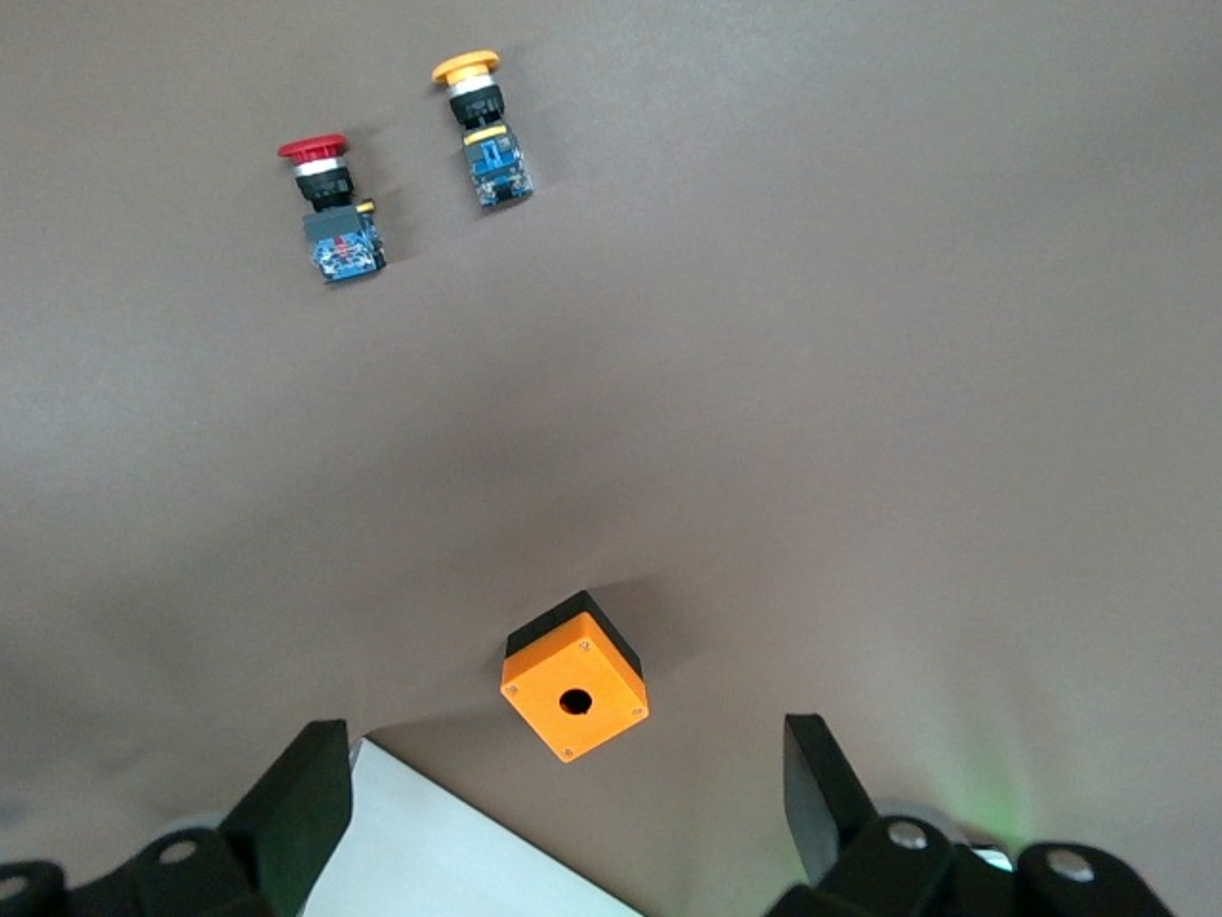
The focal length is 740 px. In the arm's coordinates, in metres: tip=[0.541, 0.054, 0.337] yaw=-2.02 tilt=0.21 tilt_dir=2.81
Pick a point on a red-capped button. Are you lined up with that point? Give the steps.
Red-capped button: at (316, 148)
Going straight down, the gripper lands at: (580, 386)
Gap right in the picture ≈ -0.142 m
Gap up in the picture ≈ 0.145 m
Picture right, in the arm's axes = (cos(yaw), sin(yaw)) = (cos(-2.02), sin(-2.02)) = (-0.434, -0.901)
Picture up, in the arm's axes = (-sin(yaw), cos(yaw)) = (0.901, -0.434)
Move = gap right * picture right + gap up * picture up = -0.142 * (-0.434, -0.901) + 0.145 * (0.901, -0.434) = (0.192, 0.065) m
Target = tip + move = (0.541, 0.054) + (0.192, 0.065) = (0.733, 0.119) m
Length of the move = sqrt(0.192^2 + 0.065^2) = 0.203 m
Lined up (within 0.02 m)? 0.203 >= 0.02, so no
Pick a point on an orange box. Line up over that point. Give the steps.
Orange box: at (569, 677)
Going straight down, the gripper lands at: (580, 386)
Gap right in the picture ≈ -0.011 m
Gap up in the picture ≈ -0.183 m
Picture right, in the arm's axes = (cos(yaw), sin(yaw)) = (cos(-2.02), sin(-2.02)) = (-0.434, -0.901)
Picture up, in the arm's axes = (-sin(yaw), cos(yaw)) = (0.901, -0.434)
Move = gap right * picture right + gap up * picture up = -0.011 * (-0.434, -0.901) + (-0.183) * (0.901, -0.434) = (-0.160, 0.089) m
Target = tip + move = (0.541, 0.054) + (-0.160, 0.089) = (0.381, 0.143) m
Length of the move = sqrt((-0.160)^2 + 0.089^2) = 0.183 m
Lined up already (within 0.02 m)? 0.183 >= 0.02, so no
